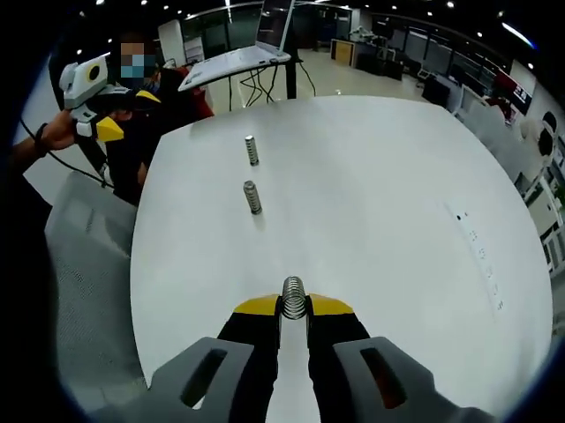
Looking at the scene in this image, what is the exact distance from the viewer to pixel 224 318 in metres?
0.185

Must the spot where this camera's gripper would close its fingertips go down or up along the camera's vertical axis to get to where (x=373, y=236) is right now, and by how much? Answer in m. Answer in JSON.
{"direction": "up", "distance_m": 0.033}

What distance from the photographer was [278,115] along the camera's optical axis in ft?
1.371

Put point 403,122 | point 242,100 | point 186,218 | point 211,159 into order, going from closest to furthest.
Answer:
point 186,218 < point 211,159 < point 403,122 < point 242,100

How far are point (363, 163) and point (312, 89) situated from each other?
8.948 feet

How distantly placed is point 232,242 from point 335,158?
9.04 inches

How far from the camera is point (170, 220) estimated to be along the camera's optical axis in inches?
10.25

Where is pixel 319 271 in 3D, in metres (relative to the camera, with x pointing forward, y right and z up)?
(0.215, 0.036, -0.068)

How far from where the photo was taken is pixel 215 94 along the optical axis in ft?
7.953

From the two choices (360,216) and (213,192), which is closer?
(360,216)

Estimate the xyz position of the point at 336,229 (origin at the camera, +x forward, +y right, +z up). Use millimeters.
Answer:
(245, 63, -19)

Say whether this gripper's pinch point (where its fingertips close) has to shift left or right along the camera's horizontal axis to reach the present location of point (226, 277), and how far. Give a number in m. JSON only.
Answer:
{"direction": "left", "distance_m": 0.082}

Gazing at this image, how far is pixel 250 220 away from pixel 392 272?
205mm

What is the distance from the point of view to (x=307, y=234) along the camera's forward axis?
0.243 metres

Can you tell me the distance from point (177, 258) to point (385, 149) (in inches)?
16.95

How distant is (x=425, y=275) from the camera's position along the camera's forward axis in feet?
0.657

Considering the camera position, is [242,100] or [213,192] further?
[242,100]

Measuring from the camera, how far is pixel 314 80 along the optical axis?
2.628m

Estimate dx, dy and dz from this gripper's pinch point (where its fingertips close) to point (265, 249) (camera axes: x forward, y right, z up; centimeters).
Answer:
(10.7, -3.5, 1.8)

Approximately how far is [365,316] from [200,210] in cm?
27.4

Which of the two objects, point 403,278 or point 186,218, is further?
point 186,218

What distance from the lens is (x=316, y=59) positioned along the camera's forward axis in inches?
150.11

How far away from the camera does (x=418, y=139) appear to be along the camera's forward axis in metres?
0.374

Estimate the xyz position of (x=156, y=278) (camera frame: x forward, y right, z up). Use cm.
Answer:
(20.8, -19.1, -9.0)

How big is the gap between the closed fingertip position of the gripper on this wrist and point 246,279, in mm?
104

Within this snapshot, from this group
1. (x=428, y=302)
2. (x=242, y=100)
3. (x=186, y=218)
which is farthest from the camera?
(x=242, y=100)
